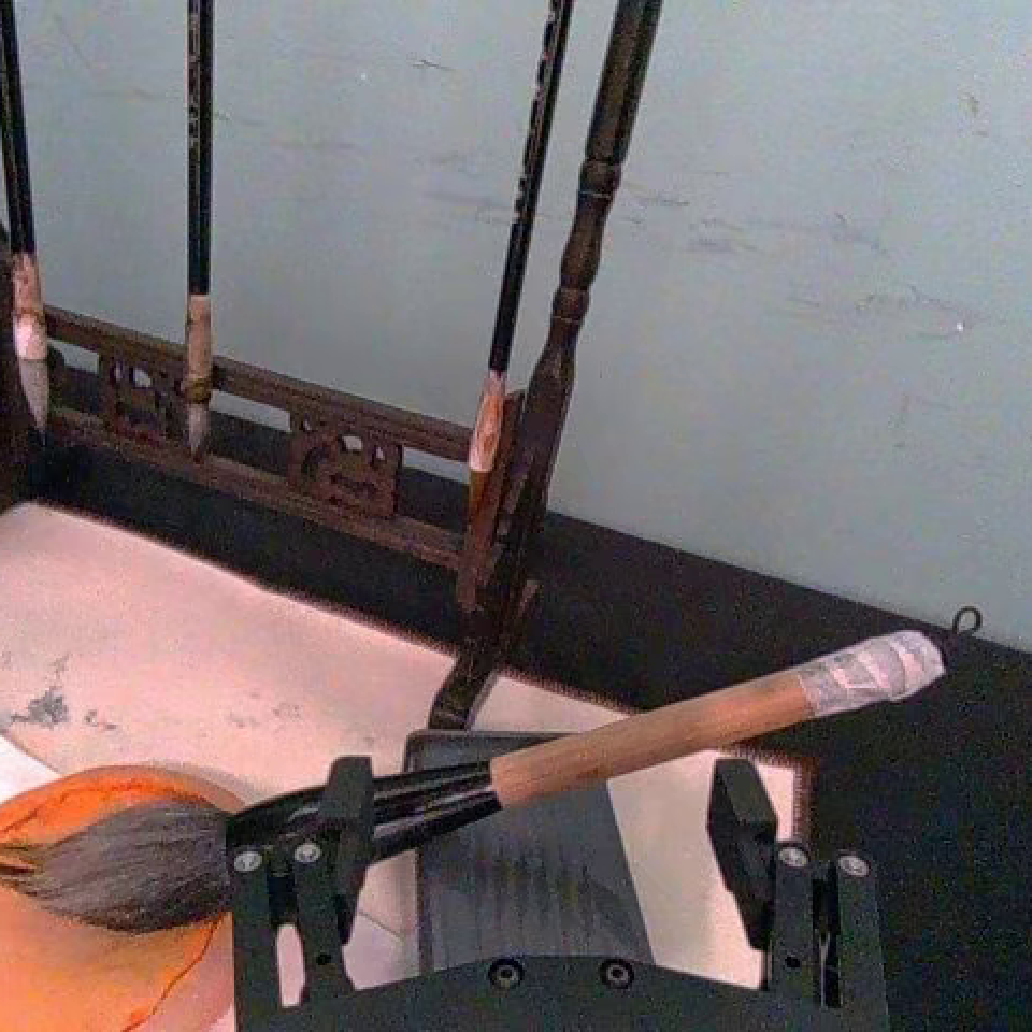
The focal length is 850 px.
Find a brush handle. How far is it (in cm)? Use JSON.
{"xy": [884, 667], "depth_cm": 20.6}
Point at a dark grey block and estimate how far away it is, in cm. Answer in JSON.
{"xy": [532, 880], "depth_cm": 22.3}
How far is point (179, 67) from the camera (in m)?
0.466
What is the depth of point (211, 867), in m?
0.233
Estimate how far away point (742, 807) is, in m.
0.149
